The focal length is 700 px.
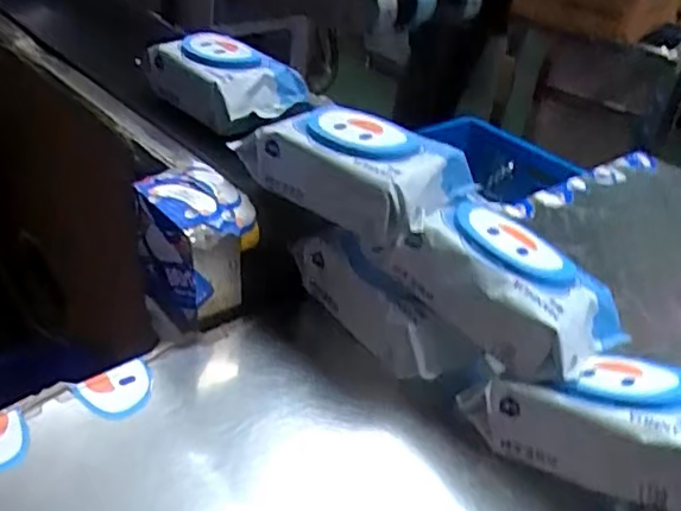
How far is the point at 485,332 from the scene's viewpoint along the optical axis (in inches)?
21.44

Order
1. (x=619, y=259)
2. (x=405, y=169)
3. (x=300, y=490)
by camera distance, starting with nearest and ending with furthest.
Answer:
(x=300, y=490), (x=405, y=169), (x=619, y=259)

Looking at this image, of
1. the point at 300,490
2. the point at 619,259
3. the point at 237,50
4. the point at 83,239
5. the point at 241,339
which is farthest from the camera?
the point at 83,239

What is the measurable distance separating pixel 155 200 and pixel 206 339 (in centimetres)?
13.2

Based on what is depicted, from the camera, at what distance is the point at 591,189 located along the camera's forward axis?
96.4 cm

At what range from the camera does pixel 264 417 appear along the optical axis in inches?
21.83

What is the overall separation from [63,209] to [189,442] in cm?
66.8

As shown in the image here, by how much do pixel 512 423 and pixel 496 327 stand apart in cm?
7.4

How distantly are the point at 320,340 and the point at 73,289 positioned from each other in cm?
70.3

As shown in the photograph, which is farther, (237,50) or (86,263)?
(86,263)

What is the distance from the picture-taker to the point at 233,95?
68.2 cm

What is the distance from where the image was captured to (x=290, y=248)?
66.9 centimetres

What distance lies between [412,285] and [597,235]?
0.398 meters

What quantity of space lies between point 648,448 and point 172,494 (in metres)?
0.325

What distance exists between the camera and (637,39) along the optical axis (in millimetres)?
1978

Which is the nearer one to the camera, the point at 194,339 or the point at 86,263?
the point at 194,339

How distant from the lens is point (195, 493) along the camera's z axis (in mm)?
492

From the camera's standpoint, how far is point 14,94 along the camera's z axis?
96.3 cm

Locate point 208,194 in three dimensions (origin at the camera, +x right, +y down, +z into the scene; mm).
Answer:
(-119, -55, 628)

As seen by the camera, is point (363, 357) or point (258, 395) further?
point (363, 357)

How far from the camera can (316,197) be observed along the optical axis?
24.02 inches

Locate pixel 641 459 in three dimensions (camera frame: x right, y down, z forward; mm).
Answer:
(201, 136, 466)

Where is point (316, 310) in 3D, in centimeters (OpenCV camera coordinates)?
(-2.3, 5.4, 68.2)
